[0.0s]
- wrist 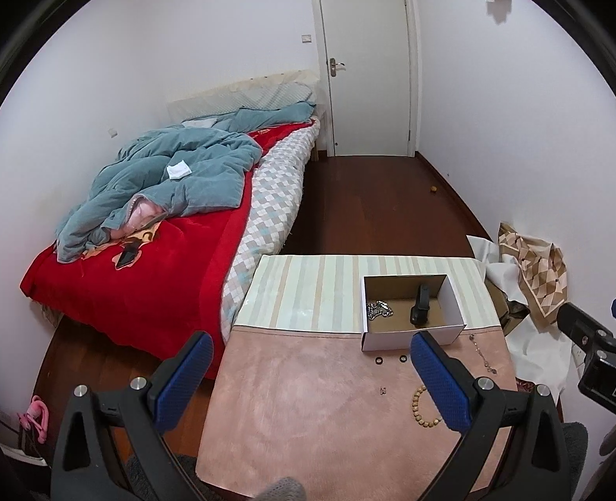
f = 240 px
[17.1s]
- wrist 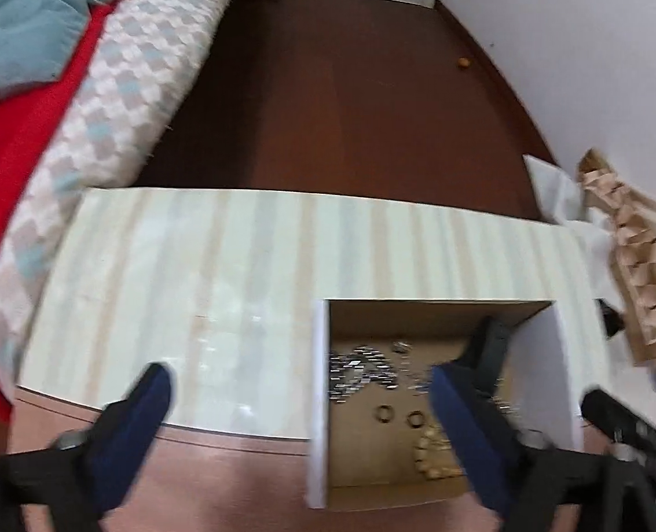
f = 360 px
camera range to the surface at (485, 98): 1.27 m
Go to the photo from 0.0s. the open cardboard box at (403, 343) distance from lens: 0.37 m
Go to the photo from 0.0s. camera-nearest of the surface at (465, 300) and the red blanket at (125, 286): The surface at (465, 300)
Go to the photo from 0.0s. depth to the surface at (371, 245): 1.28 m
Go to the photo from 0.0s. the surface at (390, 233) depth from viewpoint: 1.34 m
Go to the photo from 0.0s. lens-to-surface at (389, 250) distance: 1.24 m
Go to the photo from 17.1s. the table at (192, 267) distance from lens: 0.28 m
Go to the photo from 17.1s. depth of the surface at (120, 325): 0.25 m
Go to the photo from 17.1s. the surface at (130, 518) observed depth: 0.18 m
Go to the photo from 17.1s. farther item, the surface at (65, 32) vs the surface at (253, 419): The surface at (65, 32)
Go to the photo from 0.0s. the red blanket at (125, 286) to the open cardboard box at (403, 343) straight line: 0.68 m
